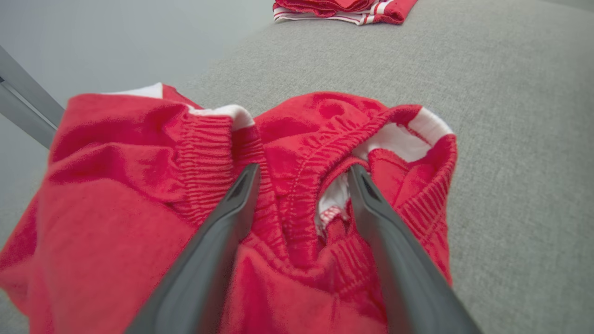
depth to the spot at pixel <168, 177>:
3.6 inches
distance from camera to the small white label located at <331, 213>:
3.9 inches
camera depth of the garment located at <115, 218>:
3.2 inches
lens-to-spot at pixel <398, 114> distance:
4.6 inches
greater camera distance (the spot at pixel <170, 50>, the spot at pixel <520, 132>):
the spot at pixel <170, 50>
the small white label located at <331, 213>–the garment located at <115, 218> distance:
3.3 inches
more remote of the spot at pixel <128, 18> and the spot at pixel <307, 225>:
the spot at pixel <128, 18>
